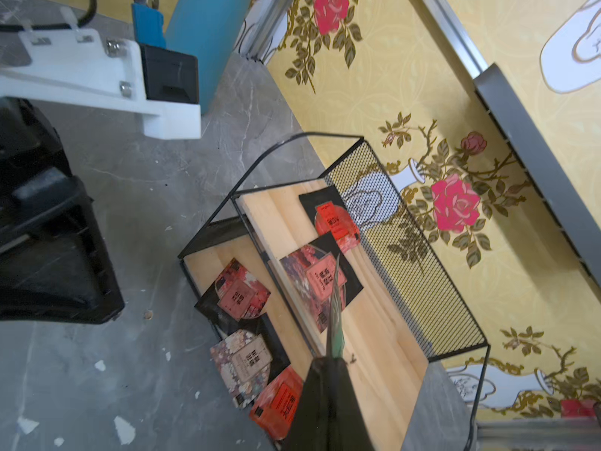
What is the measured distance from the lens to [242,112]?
596mm

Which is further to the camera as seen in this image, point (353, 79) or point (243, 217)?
point (353, 79)

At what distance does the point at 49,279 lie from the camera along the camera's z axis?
122 mm

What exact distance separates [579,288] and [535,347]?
0.169 metres

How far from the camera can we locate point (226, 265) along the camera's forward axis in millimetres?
388

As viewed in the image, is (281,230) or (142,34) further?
(281,230)

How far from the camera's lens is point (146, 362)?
0.973ft

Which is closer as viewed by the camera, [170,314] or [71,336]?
[71,336]

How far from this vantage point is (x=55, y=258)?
118mm

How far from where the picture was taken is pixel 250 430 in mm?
325

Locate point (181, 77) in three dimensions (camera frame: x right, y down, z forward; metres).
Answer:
(-0.066, -0.079, 0.152)

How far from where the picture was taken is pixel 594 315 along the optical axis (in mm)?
480

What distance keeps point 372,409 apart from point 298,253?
161 millimetres

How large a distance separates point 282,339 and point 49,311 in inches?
11.77

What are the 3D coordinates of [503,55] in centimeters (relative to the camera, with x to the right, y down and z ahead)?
(39.7, -31.0, 46.0)

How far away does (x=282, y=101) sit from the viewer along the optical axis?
2.389 ft

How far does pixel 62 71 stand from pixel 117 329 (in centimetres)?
26.3
